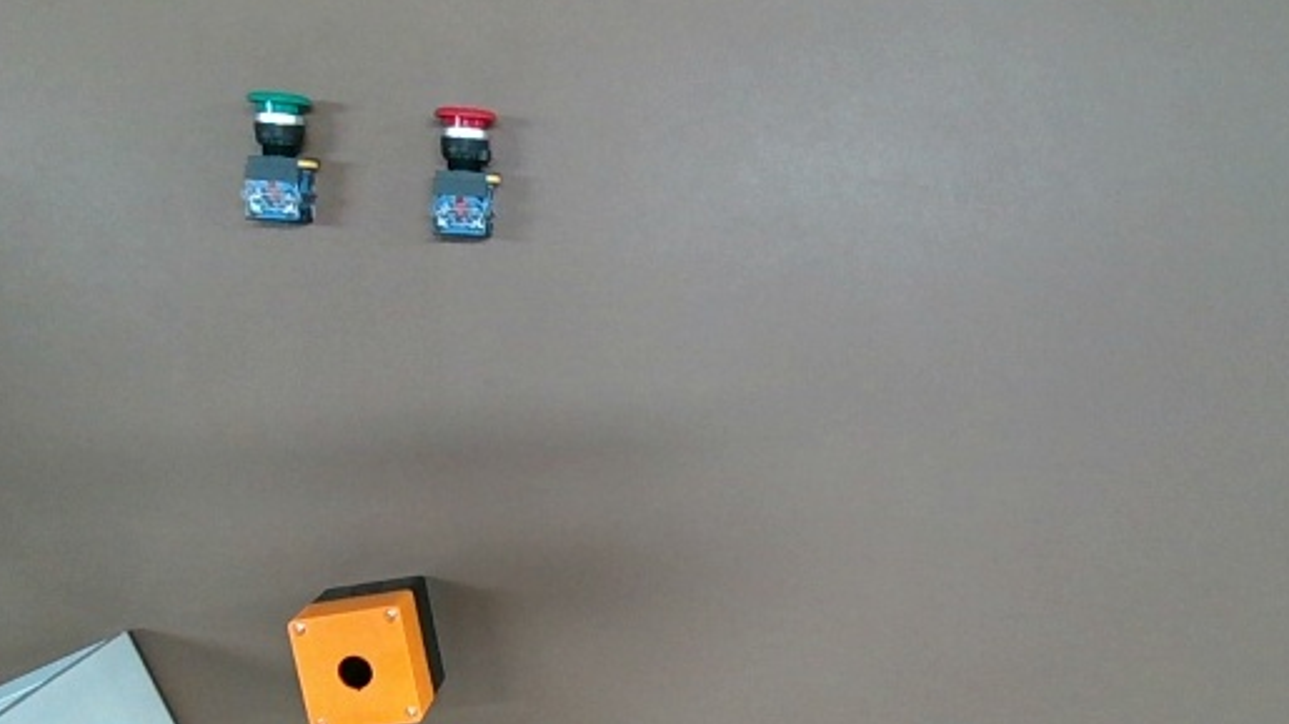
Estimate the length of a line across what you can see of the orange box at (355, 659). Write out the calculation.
Physical size ≈ 8.6 cm
Edge pixels: (298, 671), (435, 644)
Size in pixels = √((435 - 298)² + (671 - 644)²) = 140 px
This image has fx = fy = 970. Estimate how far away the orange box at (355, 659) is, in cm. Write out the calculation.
Distance = focal length · physical size / size in pixels = 970 · 8.6 / 140 = 59.6 cm
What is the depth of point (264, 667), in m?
0.672
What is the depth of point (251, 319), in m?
0.639
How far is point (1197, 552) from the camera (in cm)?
64.9
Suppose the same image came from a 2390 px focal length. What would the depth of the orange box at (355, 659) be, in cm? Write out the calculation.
Distance = focal length · physical size / size in pixels = 2390 · 8.6 / 140 = 146.8 cm
